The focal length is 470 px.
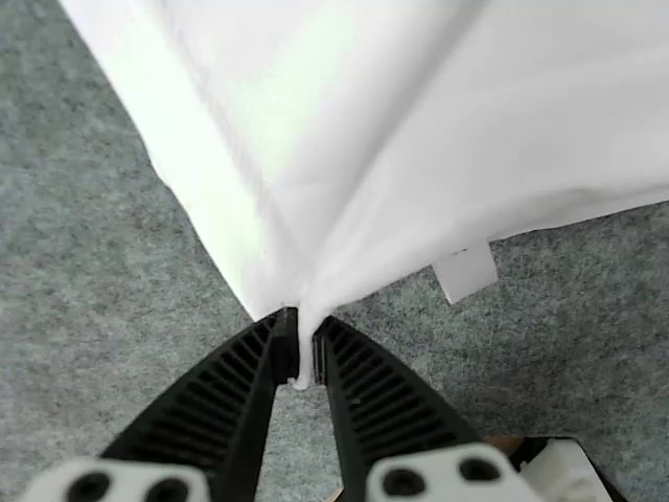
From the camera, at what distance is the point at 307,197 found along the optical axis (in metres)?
0.133

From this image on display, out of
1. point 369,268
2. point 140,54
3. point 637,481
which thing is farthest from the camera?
point 637,481

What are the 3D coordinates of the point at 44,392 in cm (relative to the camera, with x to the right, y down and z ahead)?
(-9.8, 5.2, 16.8)

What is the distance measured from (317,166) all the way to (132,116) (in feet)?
0.166

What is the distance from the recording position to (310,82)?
120 mm

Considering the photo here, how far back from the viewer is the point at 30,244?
5.59 inches

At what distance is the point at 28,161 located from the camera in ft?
0.429

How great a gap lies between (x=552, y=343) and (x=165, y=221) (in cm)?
13.2

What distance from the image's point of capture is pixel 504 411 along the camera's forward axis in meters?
0.174

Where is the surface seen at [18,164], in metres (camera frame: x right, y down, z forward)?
(-0.084, -0.022, 0.131)

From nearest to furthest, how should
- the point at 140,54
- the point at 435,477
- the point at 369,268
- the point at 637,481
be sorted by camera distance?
the point at 435,477 → the point at 140,54 → the point at 369,268 → the point at 637,481

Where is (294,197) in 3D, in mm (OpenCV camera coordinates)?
(-8, -14, 133)

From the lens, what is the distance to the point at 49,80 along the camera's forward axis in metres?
0.121

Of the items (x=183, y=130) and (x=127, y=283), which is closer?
(x=183, y=130)

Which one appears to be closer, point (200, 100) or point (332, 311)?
point (200, 100)

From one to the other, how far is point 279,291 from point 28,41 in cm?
9.2

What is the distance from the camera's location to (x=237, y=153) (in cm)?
12.8

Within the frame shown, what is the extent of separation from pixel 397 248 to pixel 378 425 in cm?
6.1

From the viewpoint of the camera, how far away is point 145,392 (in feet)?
0.552

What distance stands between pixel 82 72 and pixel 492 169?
0.363 feet

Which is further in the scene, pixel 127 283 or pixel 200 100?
pixel 127 283

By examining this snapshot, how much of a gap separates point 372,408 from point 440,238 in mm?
61

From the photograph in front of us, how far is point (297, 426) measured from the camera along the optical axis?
174 millimetres
